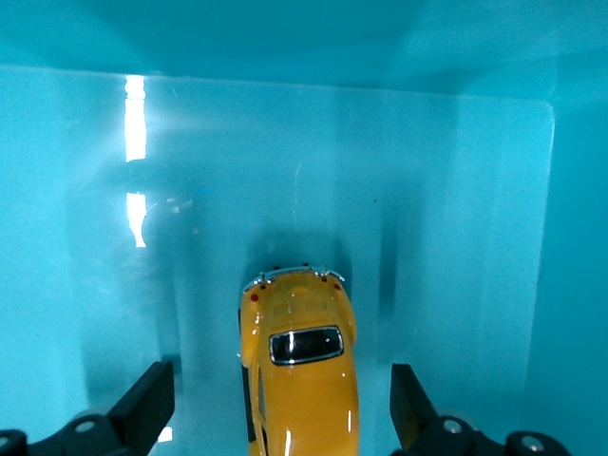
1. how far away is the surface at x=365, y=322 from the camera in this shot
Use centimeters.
17.1 centimeters
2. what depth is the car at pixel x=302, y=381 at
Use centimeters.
12.3 centimeters
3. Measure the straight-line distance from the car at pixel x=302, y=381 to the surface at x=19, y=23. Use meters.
0.131 meters
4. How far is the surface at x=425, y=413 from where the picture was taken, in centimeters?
11.4 centimeters
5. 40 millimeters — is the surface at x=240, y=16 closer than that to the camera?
no
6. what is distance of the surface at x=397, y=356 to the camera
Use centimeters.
17.7 centimeters
